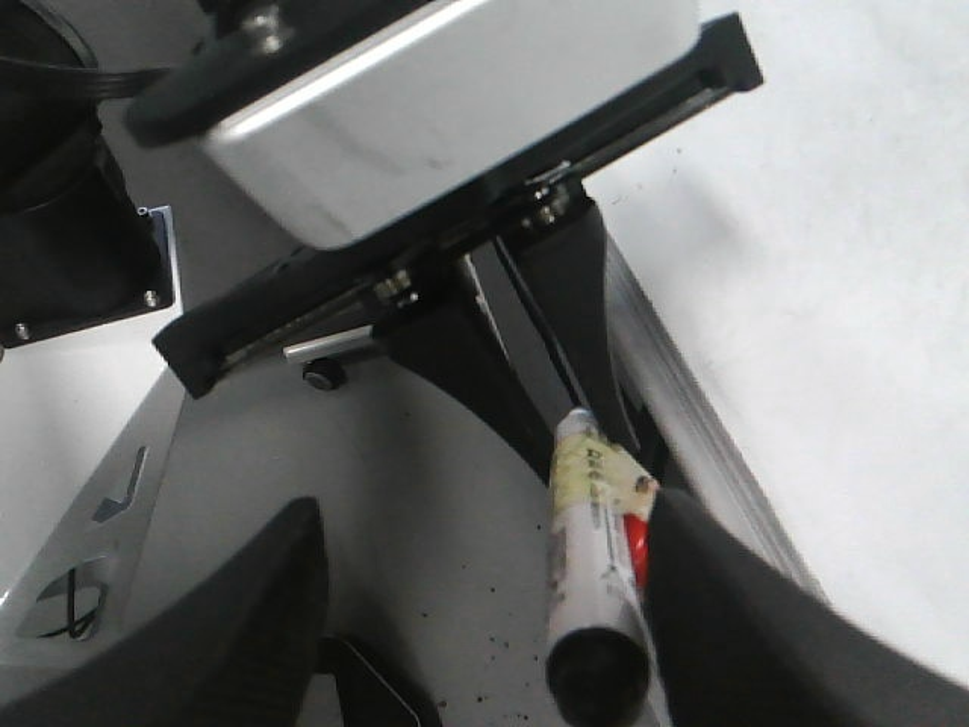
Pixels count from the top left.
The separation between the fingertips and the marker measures 1 in.
